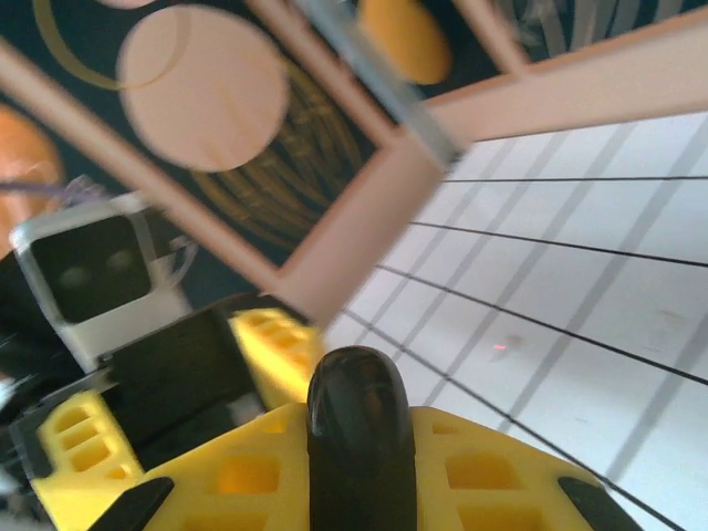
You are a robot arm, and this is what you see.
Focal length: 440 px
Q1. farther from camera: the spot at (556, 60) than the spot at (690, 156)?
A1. Yes.

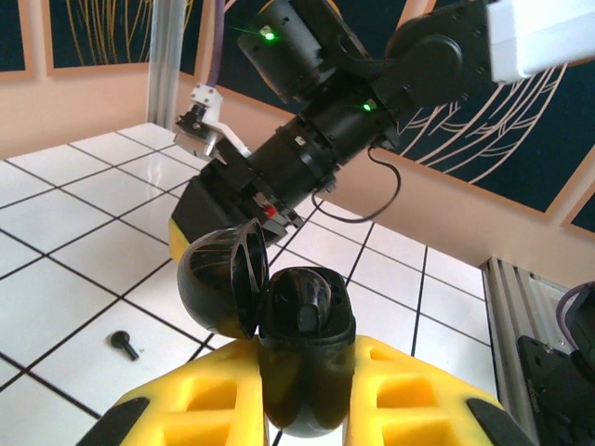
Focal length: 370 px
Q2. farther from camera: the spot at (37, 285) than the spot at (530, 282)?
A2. No.

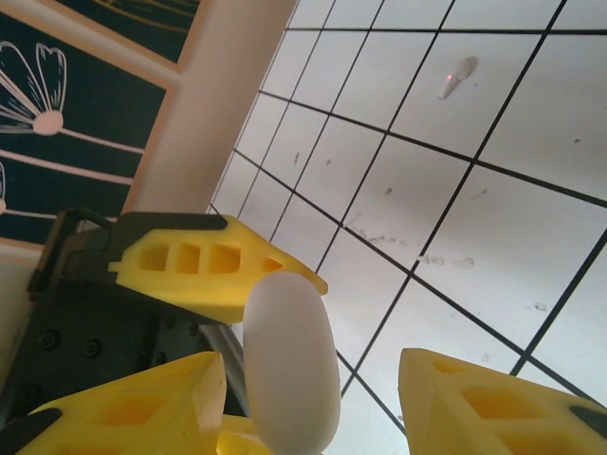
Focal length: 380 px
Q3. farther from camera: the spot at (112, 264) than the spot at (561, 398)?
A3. Yes.

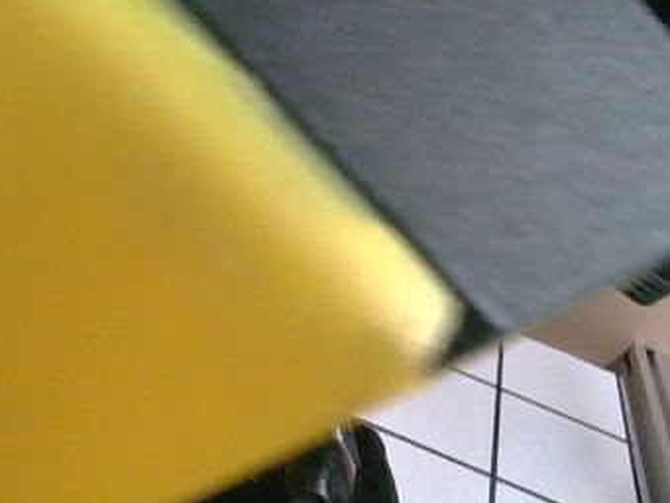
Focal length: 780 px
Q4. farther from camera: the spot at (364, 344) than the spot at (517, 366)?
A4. No.

